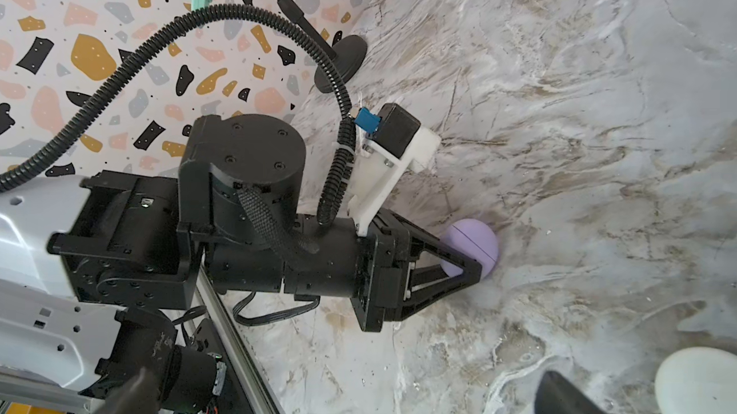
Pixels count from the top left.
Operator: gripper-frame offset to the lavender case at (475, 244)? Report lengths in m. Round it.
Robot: Right: 0.11 m, then down: 0.10 m, then forward: 0.20 m.
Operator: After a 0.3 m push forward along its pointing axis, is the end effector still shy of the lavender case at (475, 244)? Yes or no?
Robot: No.
